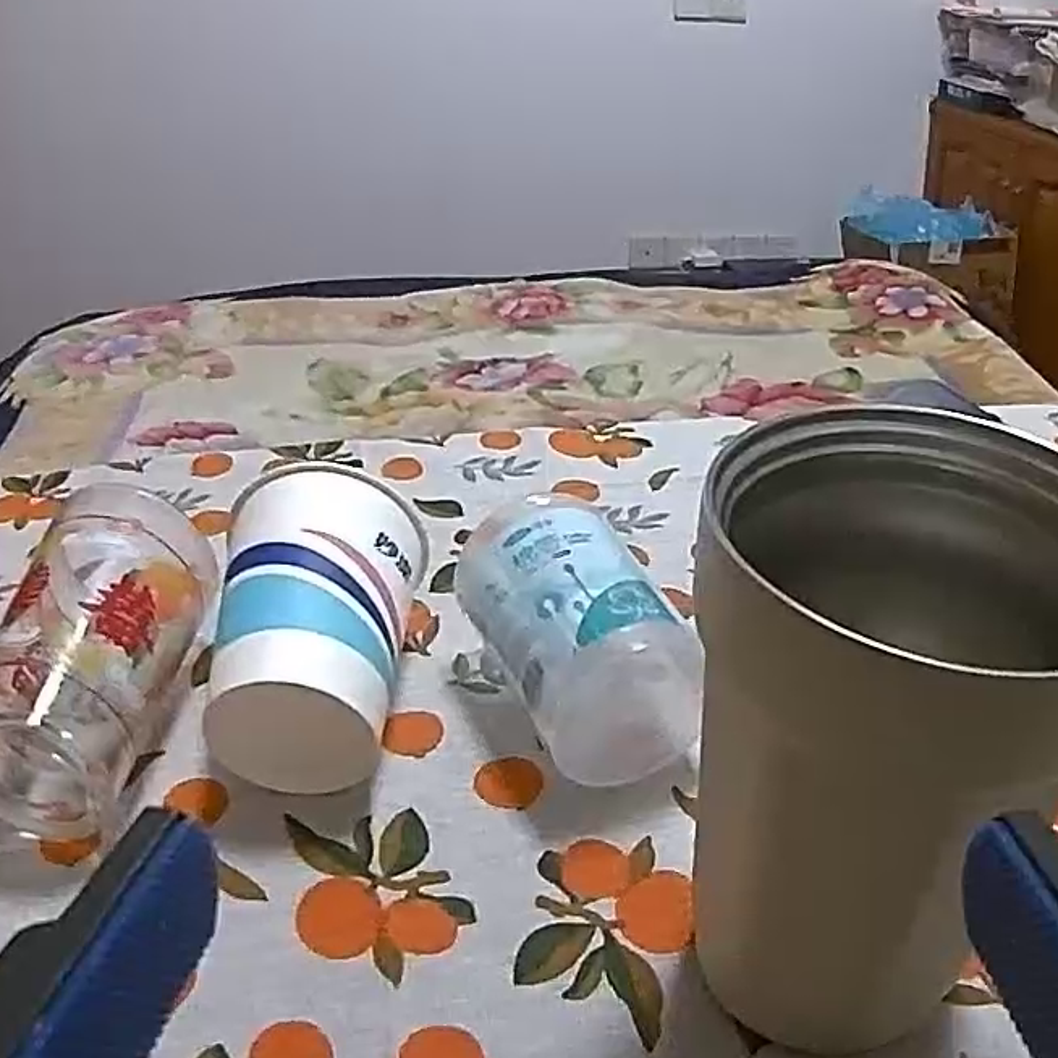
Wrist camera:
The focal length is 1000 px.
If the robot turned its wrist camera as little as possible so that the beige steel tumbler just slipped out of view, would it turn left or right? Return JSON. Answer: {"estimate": "left"}
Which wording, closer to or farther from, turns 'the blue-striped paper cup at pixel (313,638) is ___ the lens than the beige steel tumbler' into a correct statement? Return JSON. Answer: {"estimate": "farther from"}
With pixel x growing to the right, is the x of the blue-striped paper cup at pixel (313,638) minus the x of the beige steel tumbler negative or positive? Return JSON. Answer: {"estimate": "negative"}
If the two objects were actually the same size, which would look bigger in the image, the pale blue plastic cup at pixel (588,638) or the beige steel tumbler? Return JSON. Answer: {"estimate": "the beige steel tumbler"}
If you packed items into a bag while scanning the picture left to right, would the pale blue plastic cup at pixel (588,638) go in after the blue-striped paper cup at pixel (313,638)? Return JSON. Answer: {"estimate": "yes"}
